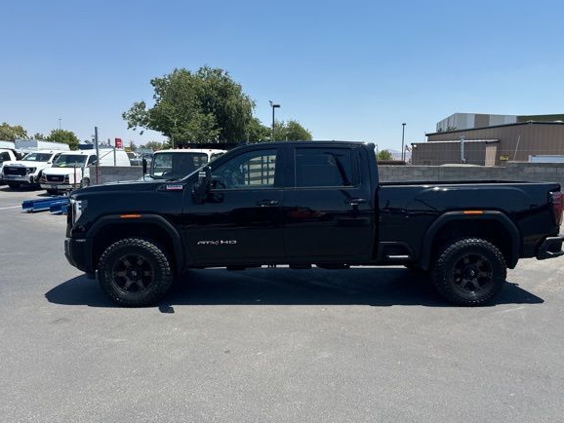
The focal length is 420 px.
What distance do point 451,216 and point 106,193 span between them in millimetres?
4159

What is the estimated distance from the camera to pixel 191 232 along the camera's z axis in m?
5.06

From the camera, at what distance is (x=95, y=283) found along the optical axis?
6200mm

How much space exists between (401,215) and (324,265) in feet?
3.71

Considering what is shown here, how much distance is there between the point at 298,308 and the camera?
509 centimetres

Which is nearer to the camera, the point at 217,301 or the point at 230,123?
the point at 217,301

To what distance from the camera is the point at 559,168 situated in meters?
11.8

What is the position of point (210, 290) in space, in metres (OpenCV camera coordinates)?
(-0.99, 1.09, 5.82)

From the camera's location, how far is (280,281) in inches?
246

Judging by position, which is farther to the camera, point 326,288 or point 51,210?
point 51,210

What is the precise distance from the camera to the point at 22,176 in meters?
21.0

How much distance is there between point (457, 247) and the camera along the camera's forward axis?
5091mm

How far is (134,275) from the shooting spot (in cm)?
519

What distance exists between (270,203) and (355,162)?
118cm

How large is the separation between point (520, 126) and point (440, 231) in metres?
23.9

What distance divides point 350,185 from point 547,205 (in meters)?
2.44

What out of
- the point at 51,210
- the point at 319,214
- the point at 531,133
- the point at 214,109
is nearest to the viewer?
the point at 319,214

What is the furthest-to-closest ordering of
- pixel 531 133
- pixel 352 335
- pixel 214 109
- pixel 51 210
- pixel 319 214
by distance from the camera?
pixel 214 109
pixel 531 133
pixel 51 210
pixel 319 214
pixel 352 335

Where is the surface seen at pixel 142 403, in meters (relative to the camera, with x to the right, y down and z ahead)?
(-1.03, 1.41, 3.14)

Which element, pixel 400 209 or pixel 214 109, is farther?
pixel 214 109

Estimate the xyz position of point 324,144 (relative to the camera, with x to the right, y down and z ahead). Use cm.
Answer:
(53, -84, 526)

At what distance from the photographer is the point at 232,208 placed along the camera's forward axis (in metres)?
5.03

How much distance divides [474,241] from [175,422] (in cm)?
394
